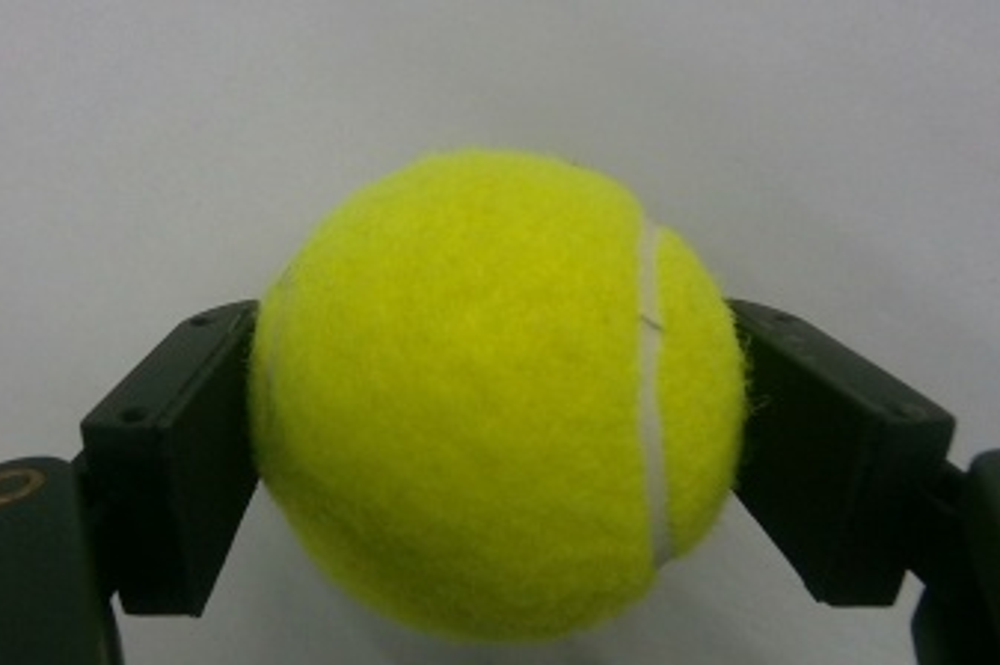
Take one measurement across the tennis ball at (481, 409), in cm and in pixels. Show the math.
Real size ≈ 5.8 cm
Endpoints: (324, 567), (662, 229)
Apparent size = sqrt((662 - 324)^2 + (567 - 229)^2) = 478 px
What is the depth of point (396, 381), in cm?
6.7
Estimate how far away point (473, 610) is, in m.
0.07
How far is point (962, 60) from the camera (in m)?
0.14
